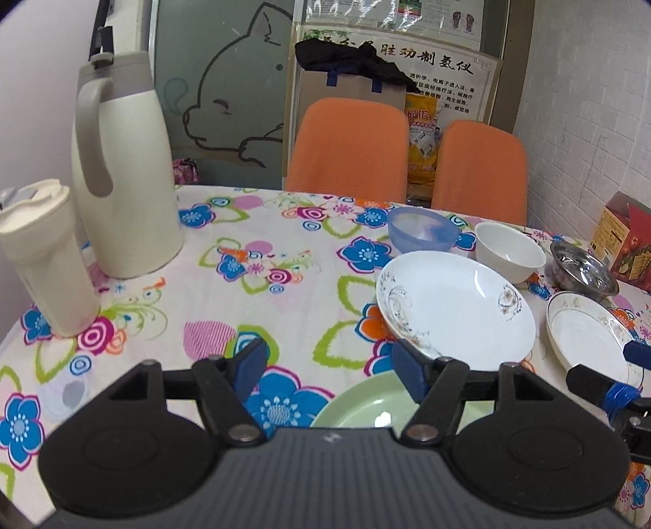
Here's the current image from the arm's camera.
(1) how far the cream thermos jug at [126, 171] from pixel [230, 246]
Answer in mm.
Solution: ~173 millimeters
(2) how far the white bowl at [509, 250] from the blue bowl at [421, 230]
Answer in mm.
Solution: ~145 millimeters
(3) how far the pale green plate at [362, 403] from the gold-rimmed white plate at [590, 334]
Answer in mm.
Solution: ~336 millimeters
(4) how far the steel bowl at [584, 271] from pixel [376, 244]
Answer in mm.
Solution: ~366 millimeters
